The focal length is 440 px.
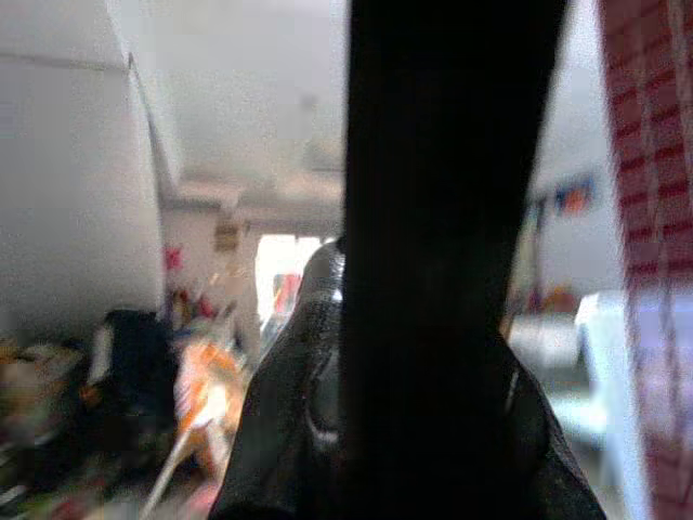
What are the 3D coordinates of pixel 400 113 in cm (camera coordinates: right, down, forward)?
(0.6, -1.9, 5.6)

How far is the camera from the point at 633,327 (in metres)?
0.644

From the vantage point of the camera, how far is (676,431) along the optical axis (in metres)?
0.572

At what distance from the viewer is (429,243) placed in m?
0.059

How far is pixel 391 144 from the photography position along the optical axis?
0.057m

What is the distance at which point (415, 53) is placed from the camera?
5.4 centimetres

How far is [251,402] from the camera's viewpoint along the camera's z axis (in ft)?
0.211

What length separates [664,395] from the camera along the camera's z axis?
1.926 ft

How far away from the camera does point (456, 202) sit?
0.058m

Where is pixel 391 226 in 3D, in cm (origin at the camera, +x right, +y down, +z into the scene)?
(0.6, -0.4, 5.9)

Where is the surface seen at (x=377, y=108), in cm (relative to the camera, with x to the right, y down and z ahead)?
(0.4, -1.9, 5.7)

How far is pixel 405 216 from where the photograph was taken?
2.32 inches
